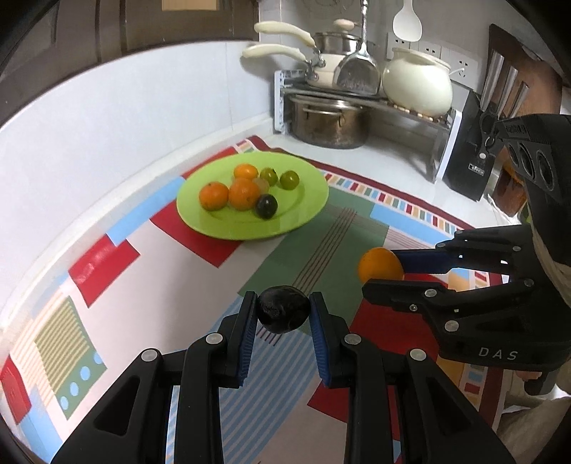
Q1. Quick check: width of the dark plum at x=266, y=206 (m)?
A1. roughly 0.027 m

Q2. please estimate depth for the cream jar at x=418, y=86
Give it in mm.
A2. roughly 260 mm

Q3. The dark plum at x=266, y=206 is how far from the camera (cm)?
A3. roughly 26.3 cm

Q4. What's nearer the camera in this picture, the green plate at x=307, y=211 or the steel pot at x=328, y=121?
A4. the green plate

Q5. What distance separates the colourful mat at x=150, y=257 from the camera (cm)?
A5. roughly 23.8 cm

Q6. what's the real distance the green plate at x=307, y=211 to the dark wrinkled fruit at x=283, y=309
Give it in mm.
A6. roughly 183 mm

